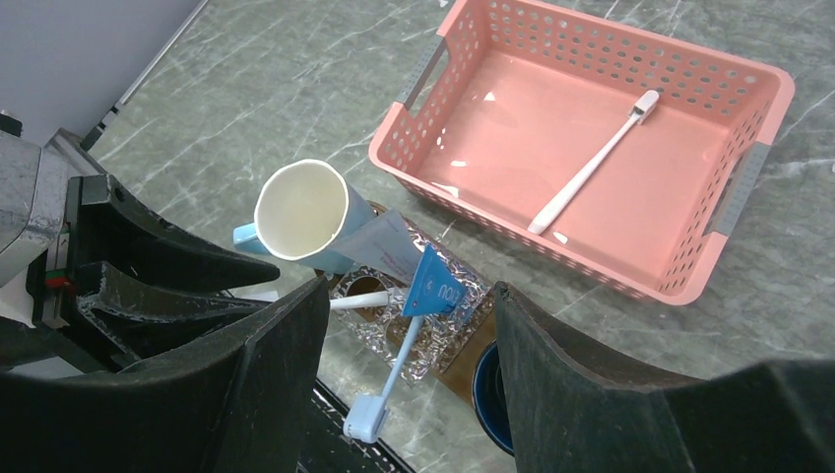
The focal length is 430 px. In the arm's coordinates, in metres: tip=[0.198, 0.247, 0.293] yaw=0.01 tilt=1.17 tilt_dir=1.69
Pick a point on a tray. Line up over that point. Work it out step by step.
Tray: at (463, 370)
Spot straight below the gripper: (480, 327)
Error right in the image ≈ -0.018 m
Error up in the image ≈ -0.031 m
Image right, in the arm's axes = (cos(yaw), sin(yaw)) = (cos(0.01), sin(0.01)) = (1.000, 0.010)
Image up, in the arm's axes = (-sin(yaw), cos(yaw)) = (-0.010, 1.000)
Move = error right × image right + error up × image up = -0.018 × (1.000, 0.010) + (-0.031) × (-0.010, 1.000) = (-0.018, -0.031) m
New position = tip + move = (0.198, 0.247) + (-0.018, -0.031) = (0.180, 0.216) m
Distance to move = √((-0.018)² + (-0.031)²) = 0.036 m
Lined up before the move (within 0.02 m)? 0.036 ≥ 0.02, so no
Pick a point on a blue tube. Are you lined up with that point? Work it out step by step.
Blue tube: at (433, 286)
Spot straight below the gripper: (480, 327)
Error right in the image ≈ -0.022 m
Error up in the image ≈ 0.021 m
Image right, in the arm's axes = (cos(yaw), sin(yaw)) = (cos(0.01), sin(0.01)) = (1.000, 0.010)
Image up, in the arm's axes = (-sin(yaw), cos(yaw)) = (-0.010, 1.000)
Move = error right × image right + error up × image up = -0.022 × (1.000, 0.010) + 0.021 × (-0.010, 1.000) = (-0.022, 0.021) m
New position = tip + move = (0.198, 0.247) + (-0.022, 0.021) = (0.176, 0.268) m
Distance to move = √((-0.022)² + 0.021²) = 0.030 m
Lined up (within 0.02 m)? 0.030 ≥ 0.02, so no
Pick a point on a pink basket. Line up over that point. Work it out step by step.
Pink basket: at (778, 89)
Spot straight below the gripper: (480, 327)
Error right in the image ≈ 0.236 m
Error up in the image ≈ 0.177 m
Image right, in the arm's axes = (cos(yaw), sin(yaw)) = (cos(0.01), sin(0.01)) = (1.000, 0.010)
Image up, in the arm's axes = (-sin(yaw), cos(yaw)) = (-0.010, 1.000)
Move = error right × image right + error up × image up = 0.236 × (1.000, 0.010) + 0.177 × (-0.010, 1.000) = (0.234, 0.179) m
New position = tip + move = (0.198, 0.247) + (0.234, 0.179) = (0.432, 0.426) m
Distance to move = √(0.234² + 0.179²) = 0.295 m
Lined up before the move (within 0.02 m)? 0.295 ≥ 0.02, so no
